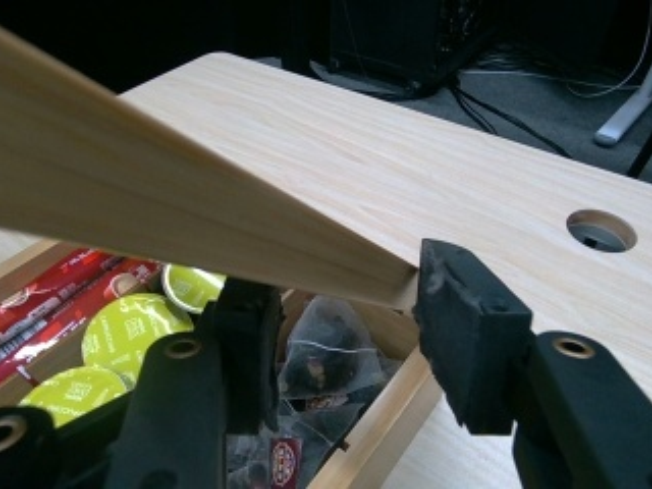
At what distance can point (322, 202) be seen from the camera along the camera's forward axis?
1.289ft

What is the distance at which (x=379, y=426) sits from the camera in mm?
179

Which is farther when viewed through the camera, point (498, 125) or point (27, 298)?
point (498, 125)

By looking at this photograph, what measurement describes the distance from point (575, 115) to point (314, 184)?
1634mm

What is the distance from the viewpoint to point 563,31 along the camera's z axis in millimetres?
1594

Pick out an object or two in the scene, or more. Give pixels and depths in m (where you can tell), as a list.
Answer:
- glass-paned lid (86,194)
- dark tea bags (329,357): 0.210 m

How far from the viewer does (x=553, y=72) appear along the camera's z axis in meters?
1.897

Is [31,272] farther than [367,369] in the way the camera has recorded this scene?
Yes

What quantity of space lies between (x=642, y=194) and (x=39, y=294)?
1.506 ft

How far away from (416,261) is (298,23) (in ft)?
4.918

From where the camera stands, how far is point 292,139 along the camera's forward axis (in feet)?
1.533

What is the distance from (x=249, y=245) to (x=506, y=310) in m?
0.043

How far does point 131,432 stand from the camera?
0.052 metres

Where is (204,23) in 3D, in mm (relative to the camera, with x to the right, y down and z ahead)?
(-417, -760, 1501)

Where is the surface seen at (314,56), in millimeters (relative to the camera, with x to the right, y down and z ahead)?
(-46, -766, 1795)

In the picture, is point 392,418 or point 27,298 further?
point 27,298

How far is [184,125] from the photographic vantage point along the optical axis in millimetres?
497

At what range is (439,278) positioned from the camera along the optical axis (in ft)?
0.296
